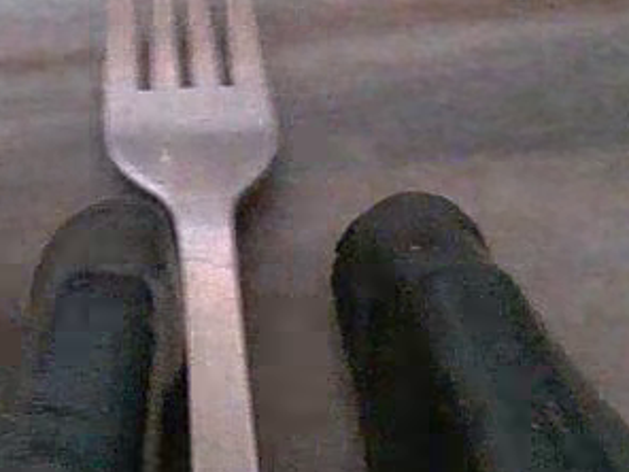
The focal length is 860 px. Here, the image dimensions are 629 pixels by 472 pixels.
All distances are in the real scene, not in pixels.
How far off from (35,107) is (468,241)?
0.063m

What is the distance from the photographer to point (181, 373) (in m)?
0.093

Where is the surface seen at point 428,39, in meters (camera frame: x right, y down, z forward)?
(0.016, -0.029, 0.127)

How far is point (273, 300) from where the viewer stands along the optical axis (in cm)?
10.1

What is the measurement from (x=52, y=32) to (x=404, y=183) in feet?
0.195

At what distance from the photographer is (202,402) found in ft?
0.295

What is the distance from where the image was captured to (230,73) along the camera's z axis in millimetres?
120

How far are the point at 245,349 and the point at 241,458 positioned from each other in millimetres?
13

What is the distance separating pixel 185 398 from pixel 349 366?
18mm

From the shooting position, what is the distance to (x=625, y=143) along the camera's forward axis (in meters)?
0.116

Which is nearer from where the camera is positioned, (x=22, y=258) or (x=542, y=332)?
(x=542, y=332)

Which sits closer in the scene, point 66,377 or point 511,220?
point 66,377

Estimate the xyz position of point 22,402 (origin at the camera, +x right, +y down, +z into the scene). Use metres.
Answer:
(-0.022, 0.013, 0.062)

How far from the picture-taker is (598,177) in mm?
113

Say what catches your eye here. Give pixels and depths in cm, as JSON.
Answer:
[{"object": "fork", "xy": [196, 241], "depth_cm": 10.7}]

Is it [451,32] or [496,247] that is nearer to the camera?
[496,247]

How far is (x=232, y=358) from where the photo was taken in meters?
0.095

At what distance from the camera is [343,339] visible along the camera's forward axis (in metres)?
0.098
